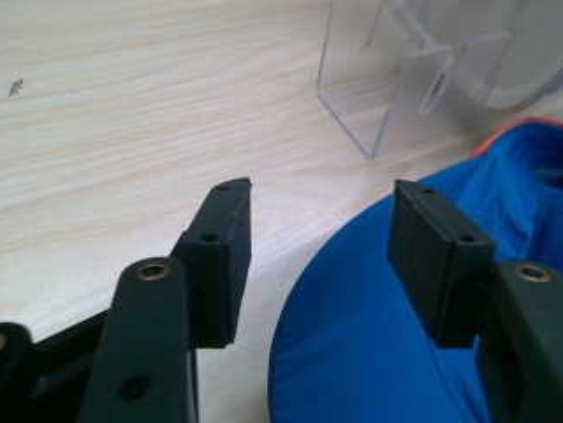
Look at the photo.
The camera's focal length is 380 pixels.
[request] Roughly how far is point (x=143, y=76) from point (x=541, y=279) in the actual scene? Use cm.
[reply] 24.8 centimetres
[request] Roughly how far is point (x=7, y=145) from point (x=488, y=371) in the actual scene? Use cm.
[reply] 23.7 centimetres
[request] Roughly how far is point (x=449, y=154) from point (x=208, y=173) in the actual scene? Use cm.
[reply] 14.5 centimetres
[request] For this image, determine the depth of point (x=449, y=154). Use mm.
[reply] 229 millimetres
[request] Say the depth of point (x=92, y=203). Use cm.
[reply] 18.7 centimetres
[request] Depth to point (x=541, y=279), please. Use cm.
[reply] 6.7 centimetres
